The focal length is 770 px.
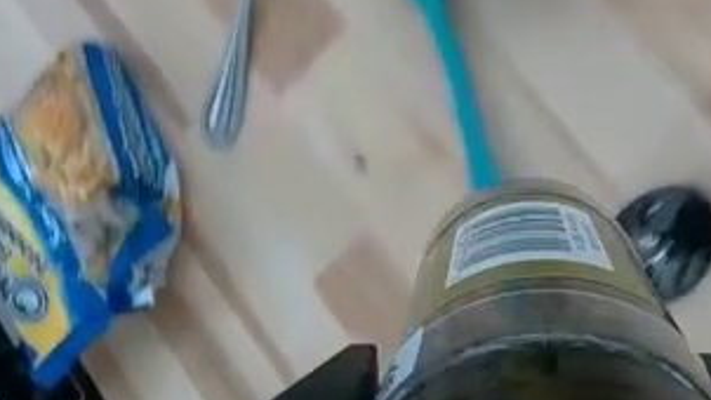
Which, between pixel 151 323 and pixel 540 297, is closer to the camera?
pixel 540 297

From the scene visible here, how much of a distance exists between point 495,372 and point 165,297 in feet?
1.132

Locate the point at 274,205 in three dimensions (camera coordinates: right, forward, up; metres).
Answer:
(-0.036, 0.367, -0.003)

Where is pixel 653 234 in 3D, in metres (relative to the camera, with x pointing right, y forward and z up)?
(0.106, 0.260, -0.012)

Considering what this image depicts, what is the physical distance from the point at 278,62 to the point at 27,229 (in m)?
0.138

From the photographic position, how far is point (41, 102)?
0.380 meters

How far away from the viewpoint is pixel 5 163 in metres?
0.383

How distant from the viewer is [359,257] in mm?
345

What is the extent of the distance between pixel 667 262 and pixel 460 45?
0.125 meters

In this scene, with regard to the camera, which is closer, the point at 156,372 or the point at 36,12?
the point at 156,372

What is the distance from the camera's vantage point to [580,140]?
297 millimetres

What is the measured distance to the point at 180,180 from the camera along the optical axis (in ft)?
1.290

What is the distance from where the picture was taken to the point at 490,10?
12.39 inches

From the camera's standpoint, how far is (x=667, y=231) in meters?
0.257

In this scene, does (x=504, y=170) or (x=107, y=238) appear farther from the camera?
(x=107, y=238)

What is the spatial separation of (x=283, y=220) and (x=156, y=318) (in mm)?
92

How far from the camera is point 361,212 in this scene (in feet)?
1.129
